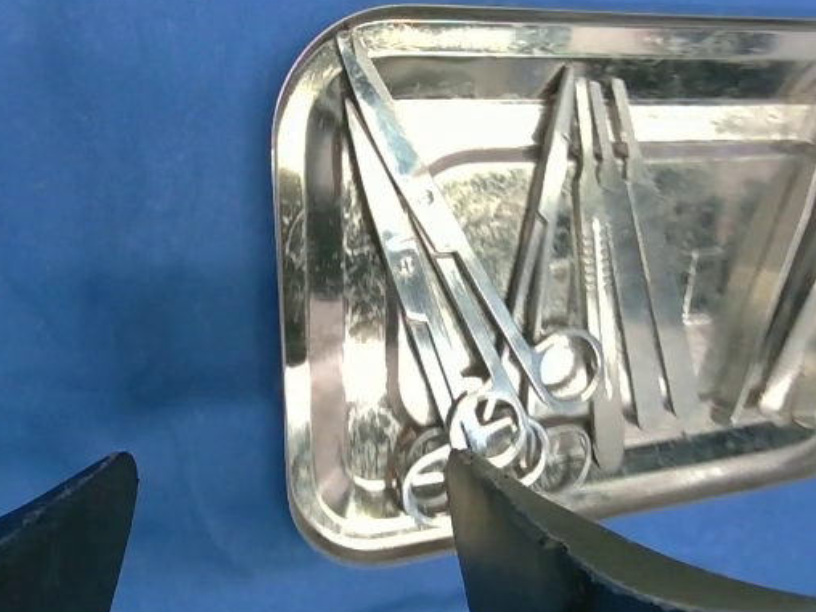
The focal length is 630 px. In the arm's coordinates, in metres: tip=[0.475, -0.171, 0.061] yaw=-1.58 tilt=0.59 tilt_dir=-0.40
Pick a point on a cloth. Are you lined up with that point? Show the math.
Cloth: pixel (39, 270)
Spot straight below the gripper: (263, 398)
Gap right in the picture ~ -0.057 m
Gap up in the picture ~ 0.039 m
Picture right, in the arm's axes = (cos(yaw), sin(yaw)) = (cos(-1.58), sin(-1.58)) = (-0.009, -1.000)
Picture up, in the arm's axes = (-sin(yaw), cos(yaw)) = (1.000, -0.009)
Move = gap right * picture right + gap up * picture up = -0.057 * (-0.009, -1.000) + 0.039 * (1.000, -0.009) = (0.040, 0.057) m
Goal = tip + move = (0.475, -0.171) + (0.040, 0.057) = (0.515, -0.114) m
Distance to move = sqrt(0.040**2 + 0.057**2) = 0.070 m
Lined up (within 0.02 m)? 0.070 >= 0.02, so no
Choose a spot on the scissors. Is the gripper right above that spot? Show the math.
Scissors: pixel (453, 257)
Spot straight below the gripper: (263, 398)
Gap right in the picture ~ 0.058 m
Gap up in the picture ~ 0.040 m
Picture right, in the arm's axes = (cos(yaw), sin(yaw)) = (cos(-1.58), sin(-1.58)) = (-0.009, -1.000)
Picture up, in the arm's axes = (-sin(yaw), cos(yaw)) = (1.000, -0.009)
Move = gap right * picture right + gap up * picture up = 0.058 * (-0.009, -1.000) + 0.040 * (1.000, -0.009) = (0.039, -0.058) m
Goal = tip + move = (0.475, -0.171) + (0.039, -0.058) = (0.514, -0.229) m
Distance to move = sqrt(0.039**2 + (-0.058)**2) = 0.070 m
Lined up (within 0.02 m)? 0.070 >= 0.02, so no
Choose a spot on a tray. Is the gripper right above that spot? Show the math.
Tray: pixel (728, 93)
Spot straight below the gripper: (263, 398)
Gap right in the picture ~ 0.151 m
Gap up in the picture ~ 0.089 m
Picture right, in the arm's axes = (cos(yaw), sin(yaw)) = (cos(-1.58), sin(-1.58)) = (-0.009, -1.000)
Picture up, in the arm's axes = (-sin(yaw), cos(yaw)) = (1.000, -0.009)
Move = gap right * picture right + gap up * picture up = 0.151 * (-0.009, -1.000) + 0.089 * (1.000, -0.009) = (0.088, -0.152) m
Goal = tip + move = (0.475, -0.171) + (0.088, -0.152) = (0.563, -0.323) m
Distance to move = sqrt(0.088**2 + (-0.152)**2) = 0.176 m
Lined up (within 0.02 m)? 0.176 >= 0.02, so no
